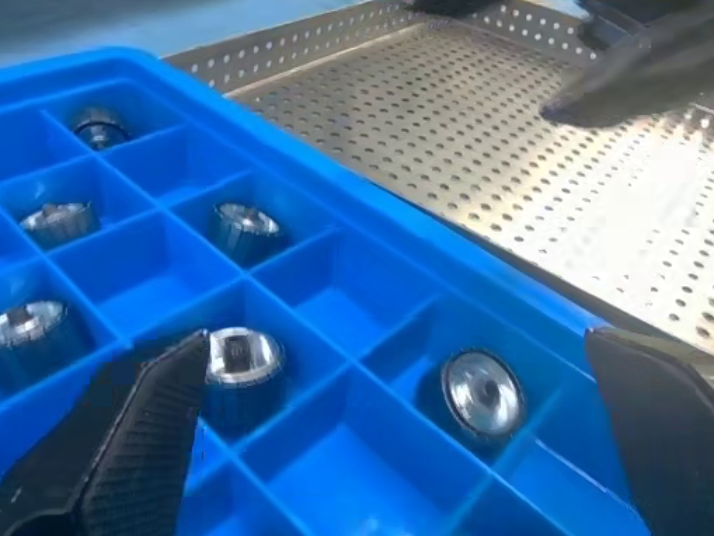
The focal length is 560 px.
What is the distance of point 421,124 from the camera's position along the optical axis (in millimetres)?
440

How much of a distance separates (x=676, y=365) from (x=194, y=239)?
188mm

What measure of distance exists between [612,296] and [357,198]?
0.15 metres

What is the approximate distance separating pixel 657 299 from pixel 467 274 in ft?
0.52

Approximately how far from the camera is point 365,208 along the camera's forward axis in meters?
0.23

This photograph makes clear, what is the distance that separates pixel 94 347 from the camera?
203mm

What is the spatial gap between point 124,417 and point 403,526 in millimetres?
139

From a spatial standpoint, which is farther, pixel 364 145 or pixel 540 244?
pixel 364 145

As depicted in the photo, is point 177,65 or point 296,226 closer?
point 296,226

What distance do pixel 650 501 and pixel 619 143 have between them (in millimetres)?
433

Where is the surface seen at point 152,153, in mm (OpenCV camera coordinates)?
(-105, -58, 280)

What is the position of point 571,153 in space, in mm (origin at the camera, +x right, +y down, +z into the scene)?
(164, -87, 431)

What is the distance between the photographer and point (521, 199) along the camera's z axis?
37.4cm

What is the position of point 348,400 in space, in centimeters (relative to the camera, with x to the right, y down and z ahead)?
(-0.3, 4.8, 19.5)

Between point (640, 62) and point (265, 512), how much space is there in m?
0.16

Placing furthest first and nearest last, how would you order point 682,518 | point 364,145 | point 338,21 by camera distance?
point 338,21 → point 364,145 → point 682,518

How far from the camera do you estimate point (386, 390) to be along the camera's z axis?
181mm

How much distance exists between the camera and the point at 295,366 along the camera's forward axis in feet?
0.68

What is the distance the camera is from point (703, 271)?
326mm

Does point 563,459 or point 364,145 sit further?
point 364,145

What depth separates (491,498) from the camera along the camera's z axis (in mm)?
168

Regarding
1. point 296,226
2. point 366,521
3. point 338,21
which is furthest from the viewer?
point 338,21

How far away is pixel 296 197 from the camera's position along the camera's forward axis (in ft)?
0.83
